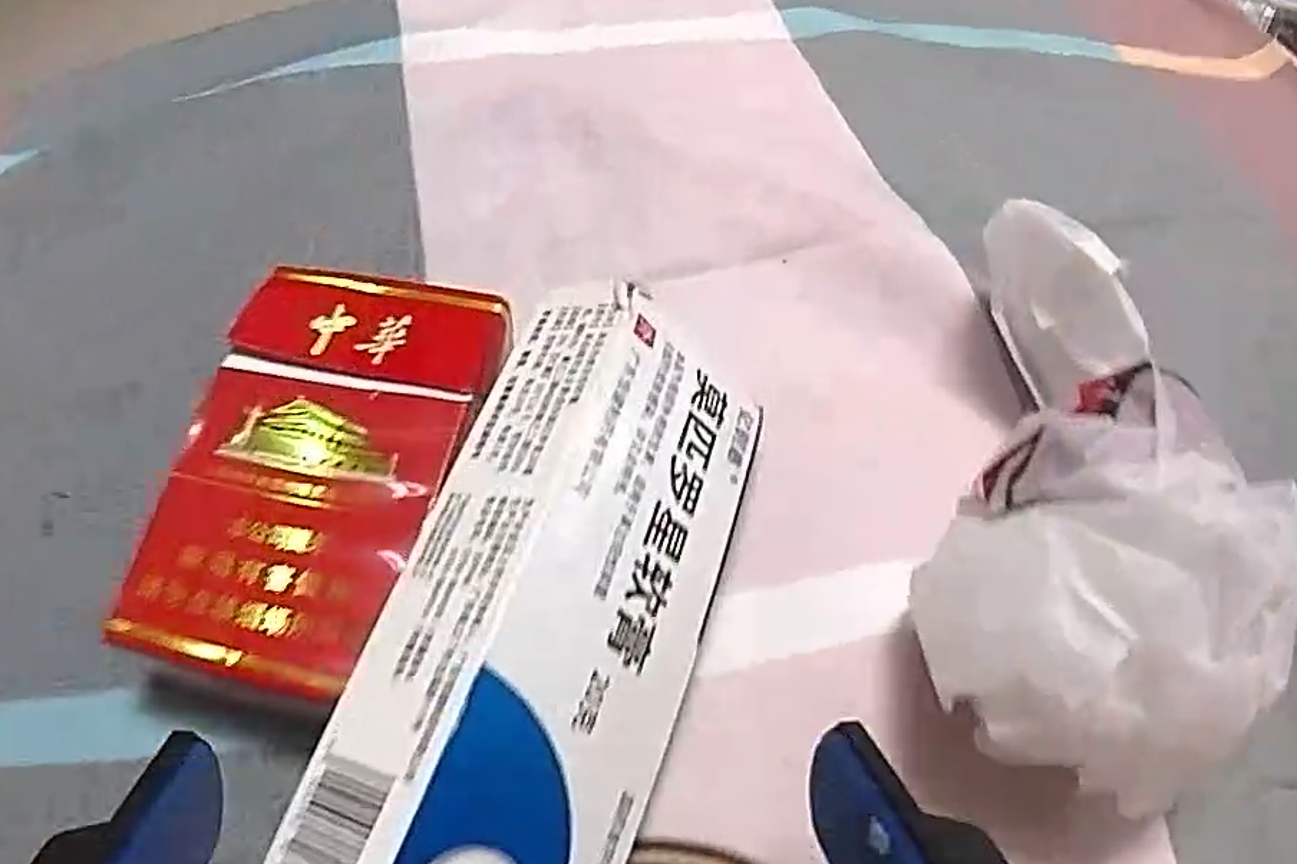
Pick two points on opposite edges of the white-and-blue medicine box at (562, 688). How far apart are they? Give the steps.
Real size ≈ 5.2 cm
Opposite edges: (378, 620), (674, 730)
Apparent size = √((674 - 378)² + (730 - 620)²) = 316 px
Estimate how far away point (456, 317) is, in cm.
17.6
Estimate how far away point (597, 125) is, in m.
0.237
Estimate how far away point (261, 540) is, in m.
0.155
